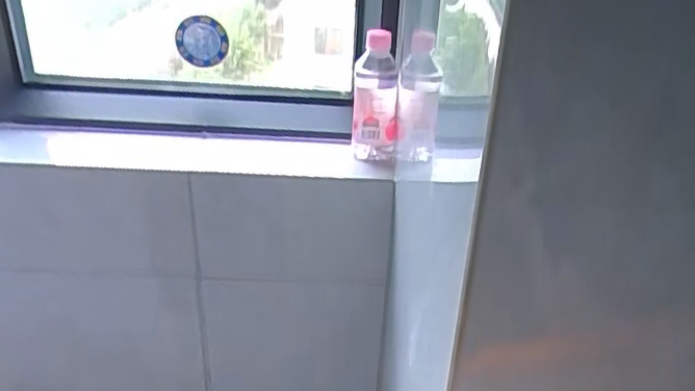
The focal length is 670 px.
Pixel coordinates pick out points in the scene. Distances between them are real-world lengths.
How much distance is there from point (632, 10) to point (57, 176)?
75.2cm

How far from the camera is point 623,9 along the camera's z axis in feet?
0.90

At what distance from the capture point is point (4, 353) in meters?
0.99

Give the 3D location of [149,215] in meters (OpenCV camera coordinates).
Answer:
(-0.258, 0.026, 0.876)

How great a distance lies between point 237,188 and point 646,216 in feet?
1.90

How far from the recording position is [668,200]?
0.35 m

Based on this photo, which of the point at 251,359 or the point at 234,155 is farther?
the point at 251,359

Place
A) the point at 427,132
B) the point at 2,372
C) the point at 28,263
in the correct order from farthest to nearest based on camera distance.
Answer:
the point at 2,372, the point at 28,263, the point at 427,132

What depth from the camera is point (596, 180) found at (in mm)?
341

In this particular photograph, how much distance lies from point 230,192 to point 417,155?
245 mm

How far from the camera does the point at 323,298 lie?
0.93m

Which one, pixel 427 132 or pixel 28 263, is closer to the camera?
pixel 427 132

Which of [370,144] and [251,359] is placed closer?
[370,144]

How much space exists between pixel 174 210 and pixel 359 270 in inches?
10.06

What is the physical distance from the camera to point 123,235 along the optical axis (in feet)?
2.92

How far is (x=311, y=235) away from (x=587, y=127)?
1.940ft

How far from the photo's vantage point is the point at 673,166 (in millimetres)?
335

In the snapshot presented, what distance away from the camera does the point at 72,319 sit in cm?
96.5

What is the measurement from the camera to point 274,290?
3.030 feet

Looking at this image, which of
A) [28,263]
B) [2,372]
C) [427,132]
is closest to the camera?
[427,132]

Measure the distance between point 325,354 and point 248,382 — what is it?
13.6 cm

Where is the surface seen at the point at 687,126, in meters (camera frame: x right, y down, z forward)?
(0.165, -0.034, 0.322)

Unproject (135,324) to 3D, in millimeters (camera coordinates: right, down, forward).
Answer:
(-307, 188, 974)
